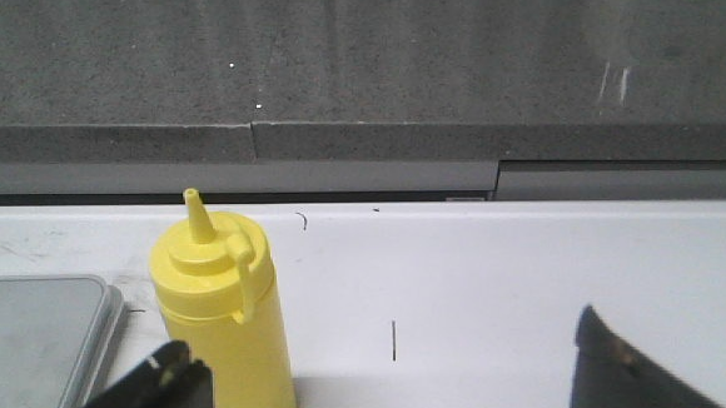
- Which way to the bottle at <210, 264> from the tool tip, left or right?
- The answer is left.
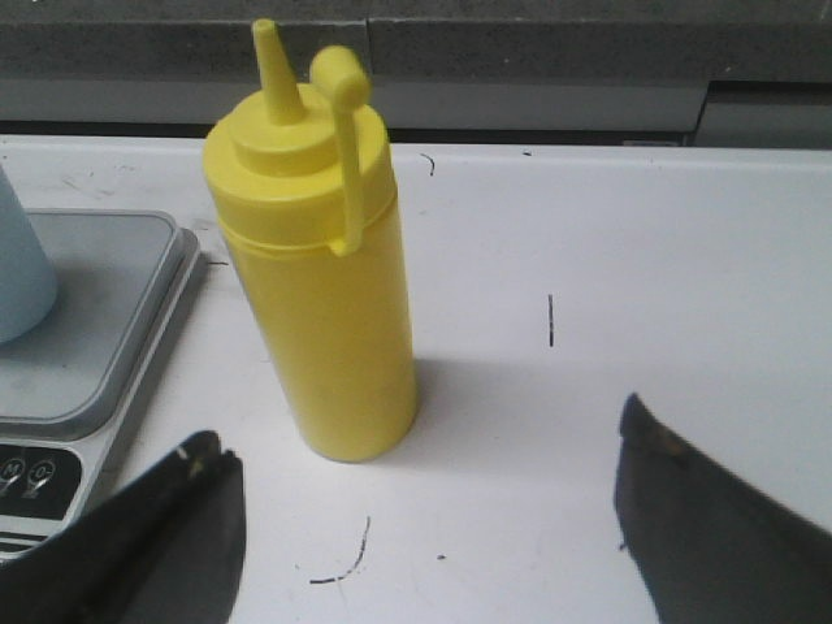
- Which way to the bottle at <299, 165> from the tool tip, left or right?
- The answer is left.
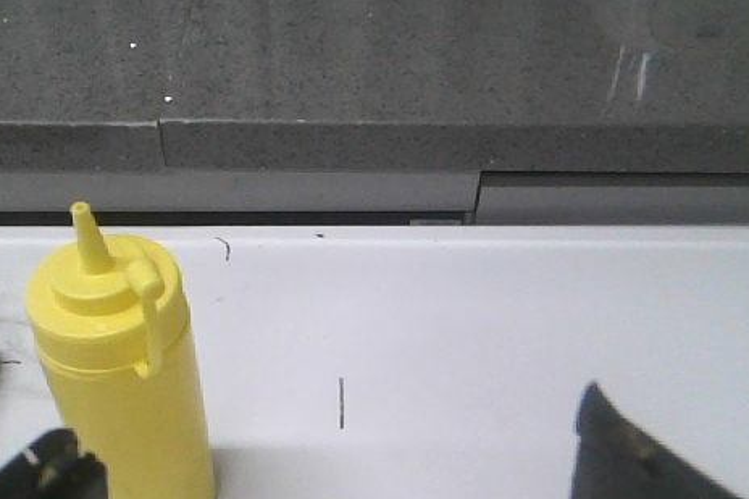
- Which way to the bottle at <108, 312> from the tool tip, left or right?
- The answer is left.
